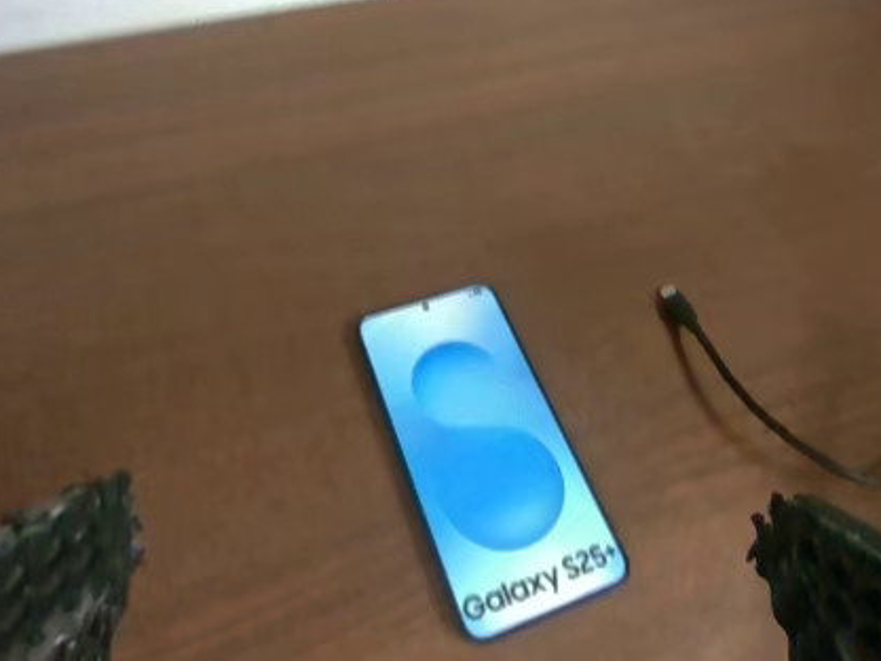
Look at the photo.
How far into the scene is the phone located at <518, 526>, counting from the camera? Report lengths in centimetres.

Approx. 29.4 cm.

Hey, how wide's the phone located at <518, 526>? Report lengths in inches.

Approx. 2.9 in.

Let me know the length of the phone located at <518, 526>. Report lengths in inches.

Approx. 6.2 in.

